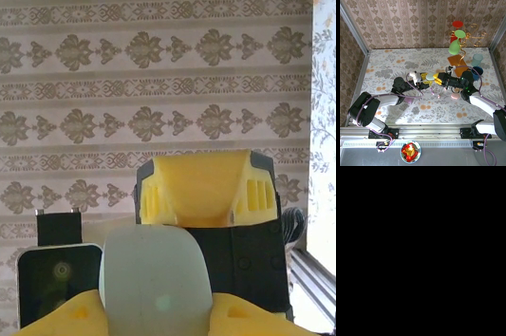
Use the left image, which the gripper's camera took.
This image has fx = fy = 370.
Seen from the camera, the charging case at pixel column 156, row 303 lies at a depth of 3 in.
